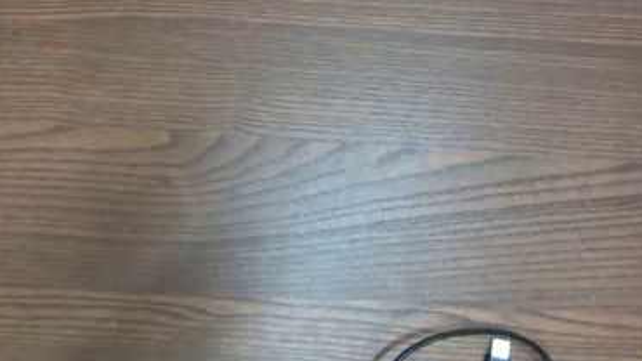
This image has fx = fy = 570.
From the viewpoint of this shot, is the point at column 569, row 143 under 600 mm away? (yes/no) -> Yes.
How far does the point at column 165, row 243 lie from the point of view of this shot? -> 411 mm.
How far does the camera sit from the point at column 295, row 203? -> 429 mm.
What is the true 3D distance from the point at column 358, row 214 to the point at column 615, row 164? -> 210 mm.
The point at column 358, row 214: more than 200 mm from the lens or not? (yes/no) -> Yes.
Guess how far the point at column 382, row 9 is from the lens. -> 457 mm.
